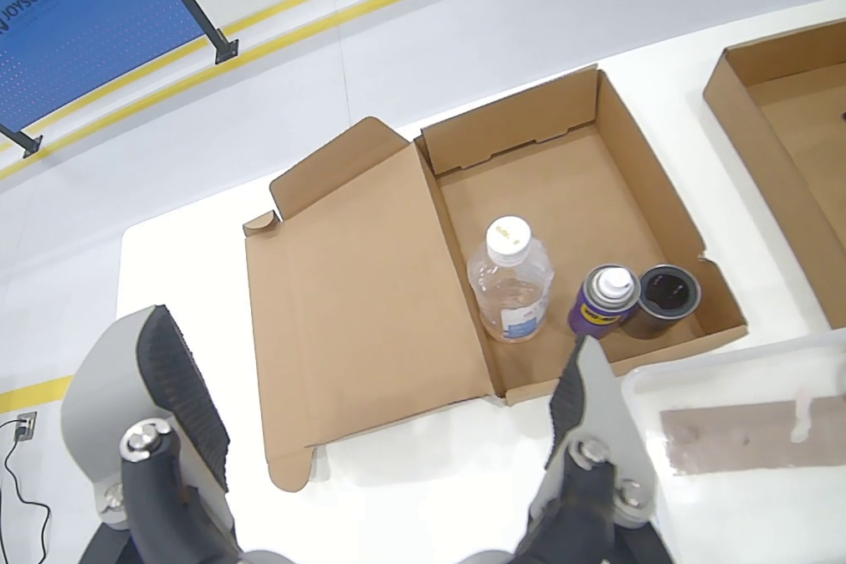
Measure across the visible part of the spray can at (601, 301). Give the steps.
Actual size ≈ 4.3 cm
Opposite edges: (579, 291), (629, 313)
Apparent size = sqrt((629 - 579)^2 + (313 - 291)^2) = 55 px
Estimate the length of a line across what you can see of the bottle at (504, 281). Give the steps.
Actual size ≈ 6.2 cm
Opposite edges: (474, 291), (551, 266)
Apparent size = sqrt((551 - 474)^2 + (291 - 266)^2) = 81 px
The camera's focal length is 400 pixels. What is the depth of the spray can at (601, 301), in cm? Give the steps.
Distance from the camera = focal length * actual size / apparent size = 400 * 4.3 / 55 = 31.3 cm
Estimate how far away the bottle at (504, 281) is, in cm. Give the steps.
Distance from the camera = focal length * actual size / apparent size = 400 * 6.2 / 81 = 30.6 cm
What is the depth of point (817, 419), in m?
0.336
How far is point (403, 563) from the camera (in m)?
0.402
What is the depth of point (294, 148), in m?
1.713
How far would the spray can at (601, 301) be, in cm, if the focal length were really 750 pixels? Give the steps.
Distance from the camera = focal length * actual size / apparent size = 750 * 4.3 / 55 = 58.6 cm
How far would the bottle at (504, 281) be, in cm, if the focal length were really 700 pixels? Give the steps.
Distance from the camera = focal length * actual size / apparent size = 700 * 6.2 / 81 = 53.6 cm
